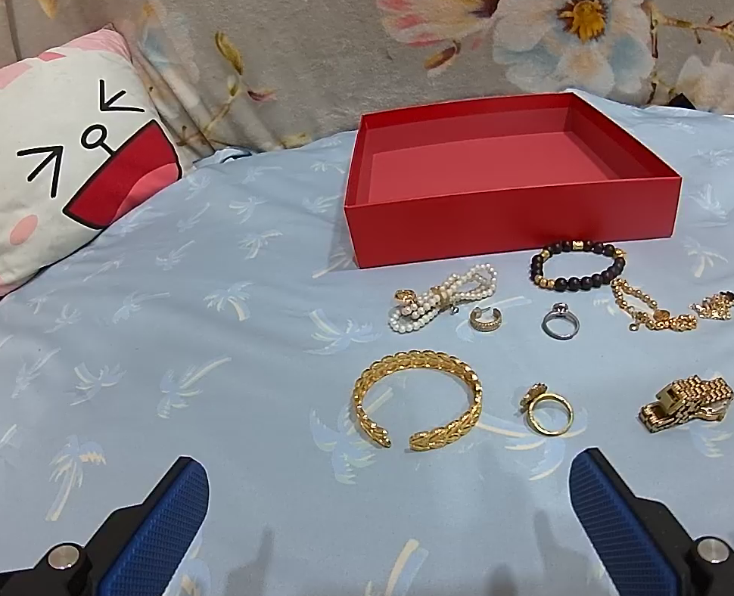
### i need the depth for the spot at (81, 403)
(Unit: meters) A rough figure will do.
around 0.25 m

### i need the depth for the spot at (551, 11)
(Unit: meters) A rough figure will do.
around 0.48 m

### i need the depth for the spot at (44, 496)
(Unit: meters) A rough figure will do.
around 0.19 m

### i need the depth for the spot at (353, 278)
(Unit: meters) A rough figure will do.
around 0.32 m

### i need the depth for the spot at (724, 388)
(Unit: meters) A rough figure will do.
around 0.16 m

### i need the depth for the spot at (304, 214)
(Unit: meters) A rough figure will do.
around 0.43 m

